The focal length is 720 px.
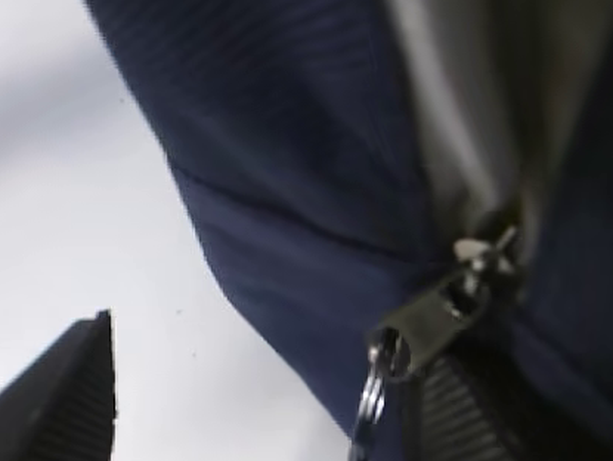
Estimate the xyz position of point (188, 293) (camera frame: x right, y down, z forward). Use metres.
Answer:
(-0.035, 0.019, 0.216)

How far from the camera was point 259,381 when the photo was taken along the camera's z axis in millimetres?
200

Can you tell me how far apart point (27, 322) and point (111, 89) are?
9.1cm

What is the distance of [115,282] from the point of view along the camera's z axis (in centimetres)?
22.1

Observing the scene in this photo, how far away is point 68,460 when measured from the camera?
0.09 meters

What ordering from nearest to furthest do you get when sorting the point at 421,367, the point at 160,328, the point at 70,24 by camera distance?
1. the point at 421,367
2. the point at 160,328
3. the point at 70,24

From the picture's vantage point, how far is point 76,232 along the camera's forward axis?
232mm

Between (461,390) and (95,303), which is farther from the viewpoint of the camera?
(95,303)

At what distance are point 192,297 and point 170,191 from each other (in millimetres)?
39

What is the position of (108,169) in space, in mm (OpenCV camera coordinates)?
(-67, -21, 242)

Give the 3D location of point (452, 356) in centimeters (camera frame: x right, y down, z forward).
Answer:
(2.0, 1.7, 10.1)

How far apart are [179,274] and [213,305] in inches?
0.61

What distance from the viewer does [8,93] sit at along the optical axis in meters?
0.27

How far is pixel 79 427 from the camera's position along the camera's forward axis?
3.87 inches

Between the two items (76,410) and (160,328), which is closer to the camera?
(76,410)

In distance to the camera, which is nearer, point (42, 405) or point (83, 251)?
point (42, 405)

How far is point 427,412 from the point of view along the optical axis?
0.11 metres

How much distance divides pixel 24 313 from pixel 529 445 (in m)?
0.18

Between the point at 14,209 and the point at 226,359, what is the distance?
0.10 m

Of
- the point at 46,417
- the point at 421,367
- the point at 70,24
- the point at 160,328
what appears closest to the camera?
the point at 46,417

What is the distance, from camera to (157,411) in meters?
0.20

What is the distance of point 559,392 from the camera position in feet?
0.36

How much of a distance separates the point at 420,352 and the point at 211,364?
4.23 inches
